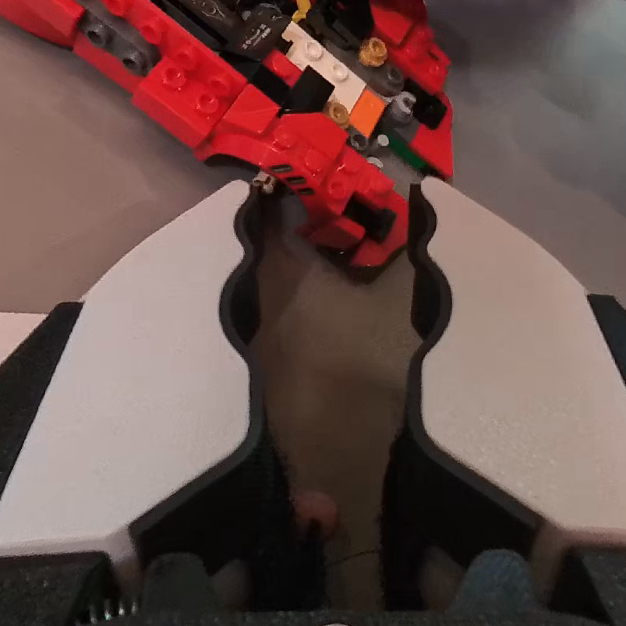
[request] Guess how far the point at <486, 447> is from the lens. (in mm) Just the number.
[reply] 73
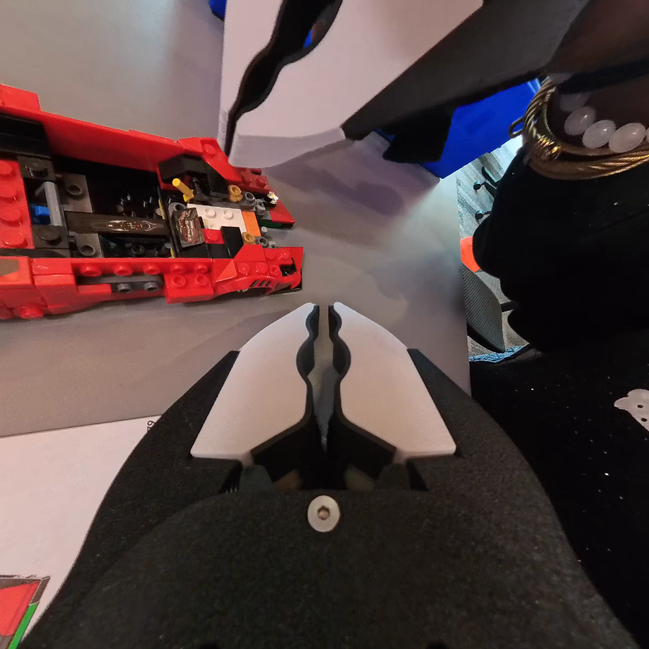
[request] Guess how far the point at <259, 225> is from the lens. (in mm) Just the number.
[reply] 135
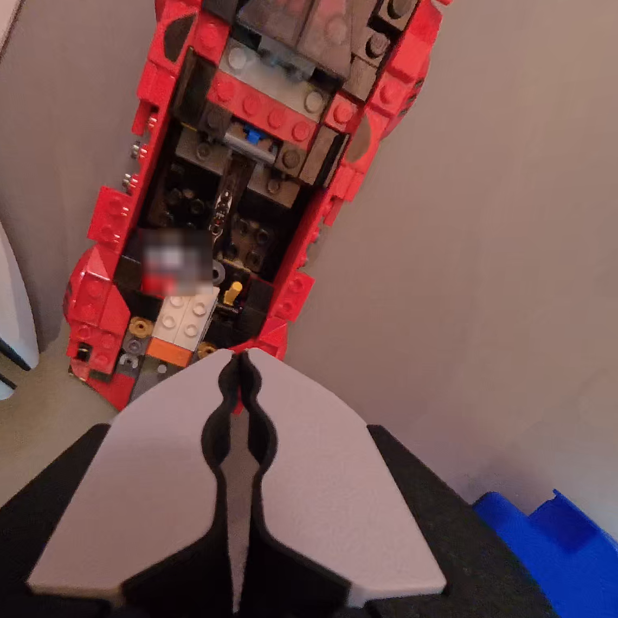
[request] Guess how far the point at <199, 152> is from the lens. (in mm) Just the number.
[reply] 130
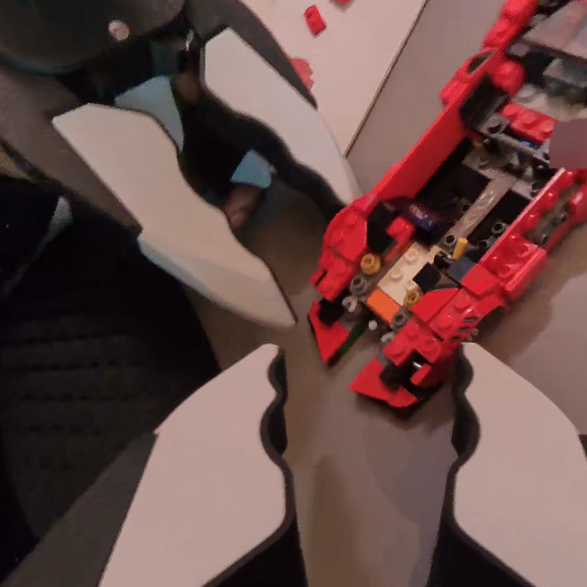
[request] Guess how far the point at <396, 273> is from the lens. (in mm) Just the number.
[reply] 157
